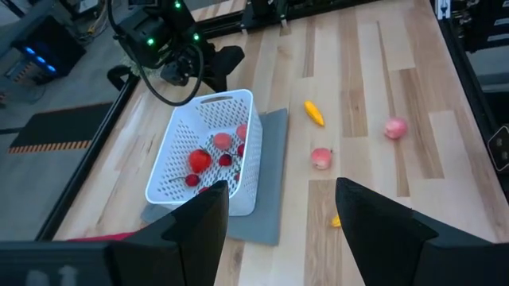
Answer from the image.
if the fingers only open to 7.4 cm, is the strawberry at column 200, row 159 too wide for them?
No
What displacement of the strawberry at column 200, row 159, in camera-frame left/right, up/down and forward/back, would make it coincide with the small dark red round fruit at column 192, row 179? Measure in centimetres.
1.4 to the left, then 3.5 down, then 0.4 back
